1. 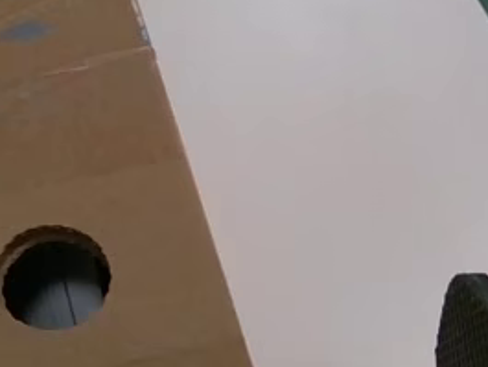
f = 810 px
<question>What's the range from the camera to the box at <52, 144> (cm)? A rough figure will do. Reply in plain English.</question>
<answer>The distance between the lens and the box at <52, 144> is 15 centimetres.</answer>
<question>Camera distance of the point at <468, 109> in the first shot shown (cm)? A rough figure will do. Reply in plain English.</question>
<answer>The z-distance from the camera to the point at <468, 109> in the first shot shown is 50 centimetres.</answer>
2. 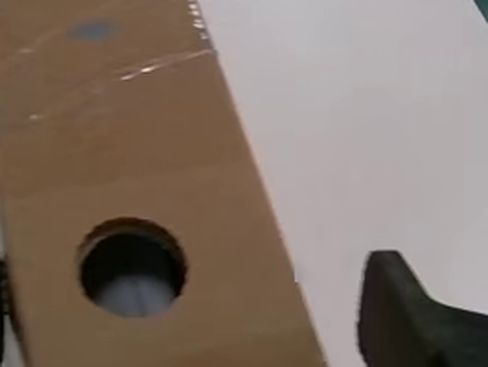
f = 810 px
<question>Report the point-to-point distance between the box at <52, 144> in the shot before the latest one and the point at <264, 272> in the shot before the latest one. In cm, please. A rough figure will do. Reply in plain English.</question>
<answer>The box at <52, 144> in the shot before the latest one and the point at <264, 272> in the shot before the latest one sit about 28 centimetres from each other.</answer>
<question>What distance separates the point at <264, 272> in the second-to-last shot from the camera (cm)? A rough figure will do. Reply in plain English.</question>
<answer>The point at <264, 272> in the second-to-last shot lies at roughly 42 centimetres from the camera.</answer>
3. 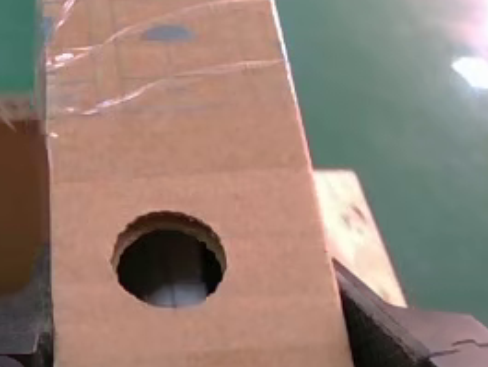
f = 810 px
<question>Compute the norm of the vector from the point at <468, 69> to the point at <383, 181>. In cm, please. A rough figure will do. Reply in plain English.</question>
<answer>The point at <468, 69> and the point at <383, 181> are 19 centimetres apart.</answer>
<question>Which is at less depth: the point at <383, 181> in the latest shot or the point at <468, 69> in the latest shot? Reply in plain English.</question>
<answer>Looking at the point at <383, 181> in the latest shot and the point at <468, 69> in the latest shot, the camera sits closer to the point at <383, 181> in the latest shot.</answer>
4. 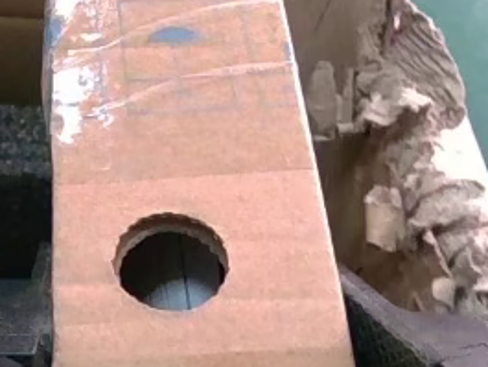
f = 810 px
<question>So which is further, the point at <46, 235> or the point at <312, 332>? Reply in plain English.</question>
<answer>Comparing the point at <46, 235> with the point at <312, 332>, the object at greater depth is the point at <46, 235>.</answer>
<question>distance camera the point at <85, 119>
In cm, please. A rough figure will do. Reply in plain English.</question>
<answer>The depth of the point at <85, 119> is 15 centimetres.</answer>
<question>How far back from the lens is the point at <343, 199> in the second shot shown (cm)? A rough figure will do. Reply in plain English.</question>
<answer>Measured from the camera, the point at <343, 199> in the second shot shown is 45 centimetres away.</answer>
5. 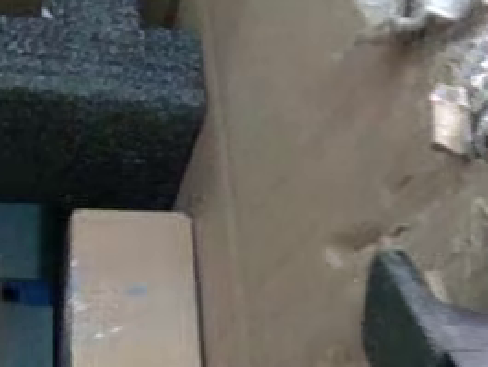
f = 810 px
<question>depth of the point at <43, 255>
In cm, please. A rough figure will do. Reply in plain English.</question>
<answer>The scene depth at the point at <43, 255> is 35 centimetres.</answer>
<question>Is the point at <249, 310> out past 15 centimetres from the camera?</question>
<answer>Yes.</answer>
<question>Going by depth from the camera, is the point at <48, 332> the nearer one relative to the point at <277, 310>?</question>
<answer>No.</answer>
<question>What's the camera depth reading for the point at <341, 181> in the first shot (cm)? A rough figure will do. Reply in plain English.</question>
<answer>The depth of the point at <341, 181> in the first shot is 46 centimetres.</answer>
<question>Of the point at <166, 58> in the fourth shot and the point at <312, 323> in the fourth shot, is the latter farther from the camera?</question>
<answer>No.</answer>
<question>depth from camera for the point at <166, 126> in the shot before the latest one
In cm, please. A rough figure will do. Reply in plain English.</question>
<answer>The distance from the camera to the point at <166, 126> in the shot before the latest one comes out to 15 centimetres.</answer>
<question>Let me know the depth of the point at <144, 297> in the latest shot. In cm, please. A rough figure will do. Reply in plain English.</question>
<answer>The estimated depth of the point at <144, 297> in the latest shot from the camera is 32 centimetres.</answer>
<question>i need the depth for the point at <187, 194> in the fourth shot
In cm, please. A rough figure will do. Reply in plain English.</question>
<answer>The point at <187, 194> in the fourth shot sits 14 centimetres from the camera.</answer>
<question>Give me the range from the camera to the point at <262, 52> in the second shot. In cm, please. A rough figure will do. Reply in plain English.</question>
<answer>The scene depth at the point at <262, 52> in the second shot is 50 centimetres.</answer>
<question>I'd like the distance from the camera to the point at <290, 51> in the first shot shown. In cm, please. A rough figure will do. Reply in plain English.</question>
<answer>The camera is separated from the point at <290, 51> in the first shot shown by 50 centimetres.</answer>
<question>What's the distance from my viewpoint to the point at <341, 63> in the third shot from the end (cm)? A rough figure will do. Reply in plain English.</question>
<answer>The range from the camera to the point at <341, 63> in the third shot from the end is 77 centimetres.</answer>
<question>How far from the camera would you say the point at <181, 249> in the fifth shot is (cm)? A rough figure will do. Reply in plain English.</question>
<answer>The point at <181, 249> in the fifth shot is at a depth of 33 centimetres.</answer>
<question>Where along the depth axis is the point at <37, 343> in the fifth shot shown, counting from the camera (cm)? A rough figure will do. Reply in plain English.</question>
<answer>Relative to the camera, the point at <37, 343> in the fifth shot shown sits at a depth of 34 centimetres.</answer>
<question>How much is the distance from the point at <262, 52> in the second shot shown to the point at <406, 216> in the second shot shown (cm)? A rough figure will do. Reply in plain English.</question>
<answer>The point at <262, 52> in the second shot shown and the point at <406, 216> in the second shot shown sit about 13 centimetres from each other.</answer>
